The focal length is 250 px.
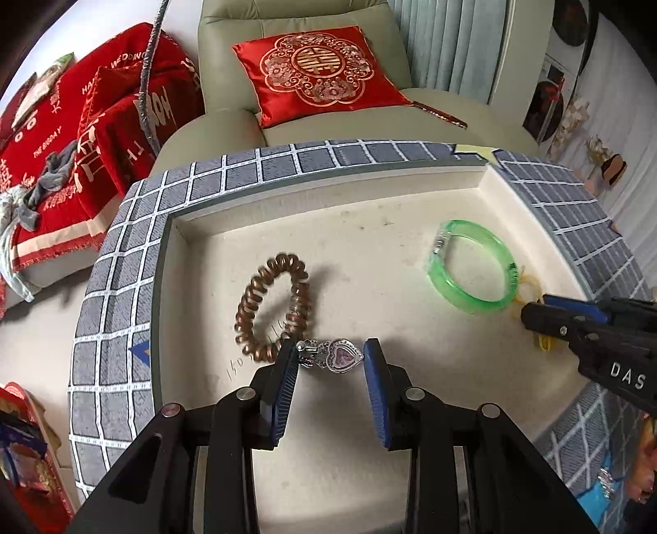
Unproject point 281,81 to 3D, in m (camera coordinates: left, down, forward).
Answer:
(0.128, -0.508, 0.488)

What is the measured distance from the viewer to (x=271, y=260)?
139 millimetres

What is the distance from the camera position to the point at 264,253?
173 mm

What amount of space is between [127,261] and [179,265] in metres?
0.085

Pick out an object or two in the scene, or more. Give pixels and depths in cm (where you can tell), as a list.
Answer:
- beige armchair (295, 54)
- silver heart pendant (336, 356): 12.4 cm
- red cushion (320, 73): 49.5 cm
- brown coil hair tie (271, 308)
- cream tray (369, 221): 18.9 cm

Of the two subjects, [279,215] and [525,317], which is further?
[279,215]

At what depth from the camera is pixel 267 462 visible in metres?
0.105

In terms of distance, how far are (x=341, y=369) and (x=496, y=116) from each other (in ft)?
2.703

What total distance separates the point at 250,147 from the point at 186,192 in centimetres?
25.7

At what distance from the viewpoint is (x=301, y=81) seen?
19.31 inches

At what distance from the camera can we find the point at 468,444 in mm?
61

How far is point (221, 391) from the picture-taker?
0.123 m

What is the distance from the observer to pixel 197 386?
123 mm

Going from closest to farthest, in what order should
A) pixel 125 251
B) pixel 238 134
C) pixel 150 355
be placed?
1. pixel 150 355
2. pixel 125 251
3. pixel 238 134

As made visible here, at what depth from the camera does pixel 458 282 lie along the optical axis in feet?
0.526

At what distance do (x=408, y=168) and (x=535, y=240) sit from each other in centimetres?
13.1

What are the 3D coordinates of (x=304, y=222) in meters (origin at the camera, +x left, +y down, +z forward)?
(0.020, -0.045, 0.188)
